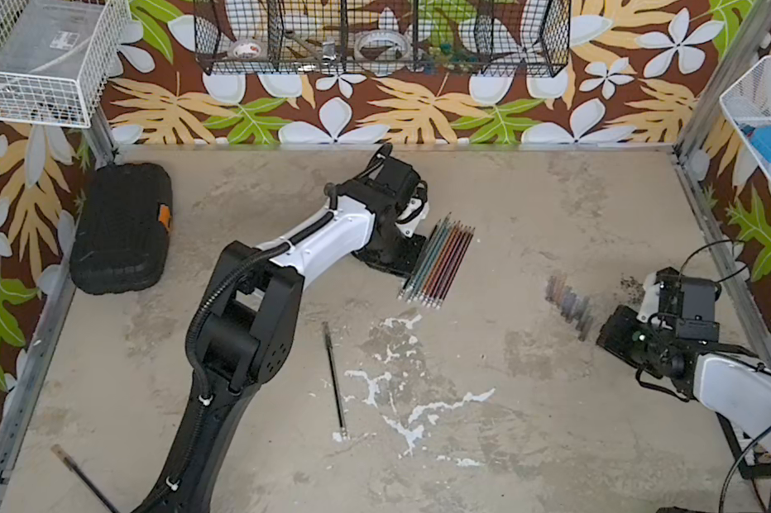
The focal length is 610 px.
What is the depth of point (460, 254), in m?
1.063
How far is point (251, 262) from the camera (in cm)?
62.4
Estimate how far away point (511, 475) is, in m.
0.840
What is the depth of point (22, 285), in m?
0.983
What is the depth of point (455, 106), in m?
1.193
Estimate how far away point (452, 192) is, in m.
1.169
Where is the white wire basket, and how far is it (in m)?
(25, 66), 0.830 m
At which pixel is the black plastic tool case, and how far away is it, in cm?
(122, 233), 101.9 cm
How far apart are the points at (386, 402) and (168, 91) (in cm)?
70.7
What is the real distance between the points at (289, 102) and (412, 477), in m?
0.715
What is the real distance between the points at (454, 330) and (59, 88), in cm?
67.3
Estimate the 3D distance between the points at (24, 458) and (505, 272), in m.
0.784
